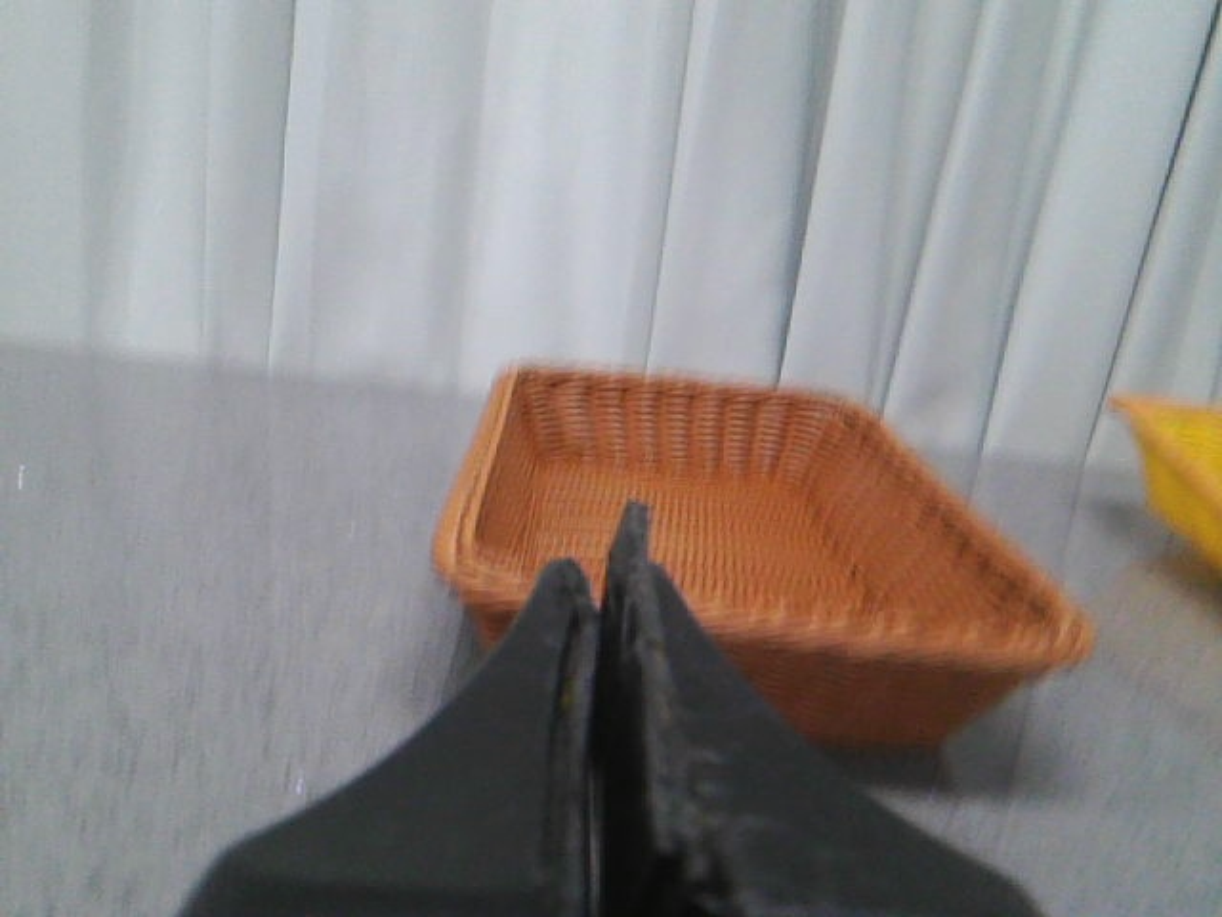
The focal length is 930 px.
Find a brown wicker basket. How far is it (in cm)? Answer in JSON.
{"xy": [795, 568], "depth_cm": 49.7}
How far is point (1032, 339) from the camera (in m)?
0.80
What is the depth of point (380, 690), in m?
0.36
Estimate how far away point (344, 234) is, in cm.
76.3
